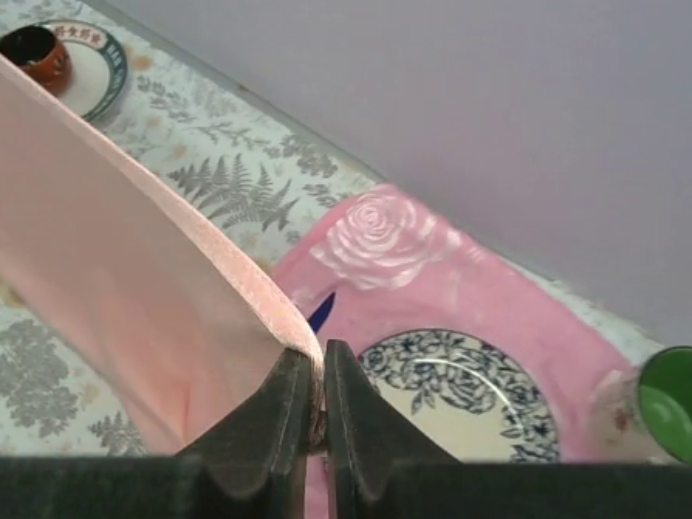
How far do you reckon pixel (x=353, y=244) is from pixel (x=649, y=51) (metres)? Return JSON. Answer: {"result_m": 0.327}
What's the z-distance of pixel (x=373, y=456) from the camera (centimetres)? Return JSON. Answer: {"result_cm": 7.8}
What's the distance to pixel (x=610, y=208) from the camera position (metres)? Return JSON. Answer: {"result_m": 0.565}
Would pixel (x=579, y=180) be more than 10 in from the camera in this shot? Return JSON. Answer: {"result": true}
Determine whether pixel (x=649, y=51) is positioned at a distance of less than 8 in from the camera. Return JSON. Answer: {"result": false}
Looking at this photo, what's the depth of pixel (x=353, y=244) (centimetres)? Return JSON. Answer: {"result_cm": 65.8}
